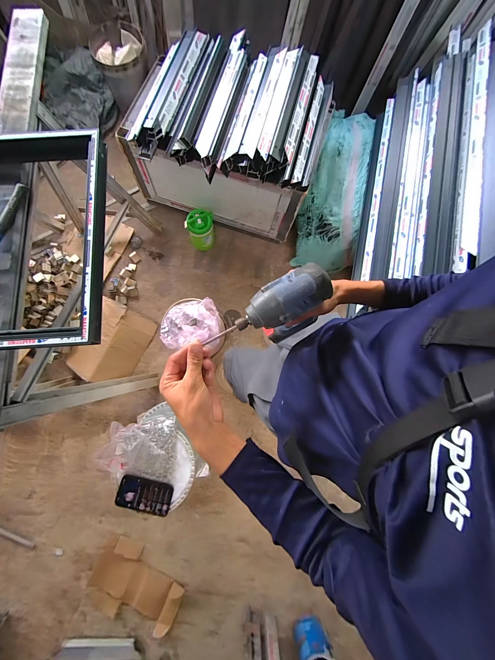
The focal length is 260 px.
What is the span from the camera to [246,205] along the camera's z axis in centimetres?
125.1

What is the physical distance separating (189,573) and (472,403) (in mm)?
1669

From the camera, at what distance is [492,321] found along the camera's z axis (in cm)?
19.0

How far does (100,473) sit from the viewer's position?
1.370m

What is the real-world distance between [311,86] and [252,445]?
1.316 m

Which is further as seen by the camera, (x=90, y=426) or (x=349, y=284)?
(x=90, y=426)

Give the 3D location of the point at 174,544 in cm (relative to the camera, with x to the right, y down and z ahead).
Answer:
(-36.8, 102.7, 136.6)

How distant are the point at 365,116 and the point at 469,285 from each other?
1.499m

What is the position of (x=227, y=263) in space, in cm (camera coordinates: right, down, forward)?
(-12.5, -40.9, 148.8)

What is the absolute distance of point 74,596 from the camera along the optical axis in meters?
1.316

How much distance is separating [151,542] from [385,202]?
6.414 ft

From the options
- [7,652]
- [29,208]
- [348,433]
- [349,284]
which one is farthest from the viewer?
[7,652]

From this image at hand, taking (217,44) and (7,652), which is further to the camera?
(7,652)

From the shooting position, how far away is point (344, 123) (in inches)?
50.71

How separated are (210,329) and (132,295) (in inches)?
24.89

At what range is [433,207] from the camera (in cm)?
103.3

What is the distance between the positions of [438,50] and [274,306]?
72.69 inches

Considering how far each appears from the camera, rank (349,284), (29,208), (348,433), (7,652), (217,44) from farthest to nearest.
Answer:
(7,652)
(217,44)
(29,208)
(349,284)
(348,433)

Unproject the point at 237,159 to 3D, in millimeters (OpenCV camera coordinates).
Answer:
(-42, -674, 946)

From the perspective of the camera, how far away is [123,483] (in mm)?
795

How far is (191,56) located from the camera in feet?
3.015

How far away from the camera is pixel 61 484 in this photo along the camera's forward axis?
52.97 inches

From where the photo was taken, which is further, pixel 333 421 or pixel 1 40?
pixel 1 40
